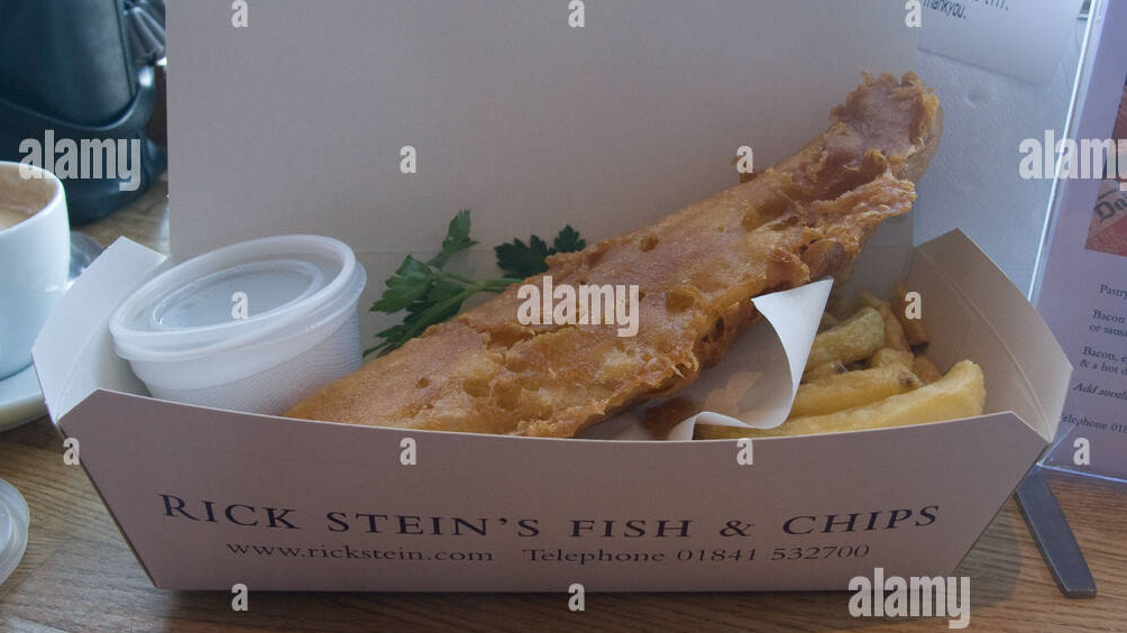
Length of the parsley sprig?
Approx. 7.9cm
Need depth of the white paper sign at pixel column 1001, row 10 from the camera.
Approx. 45.3cm
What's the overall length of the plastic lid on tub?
Approx. 7.9cm
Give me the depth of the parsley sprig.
Approx. 44.4cm
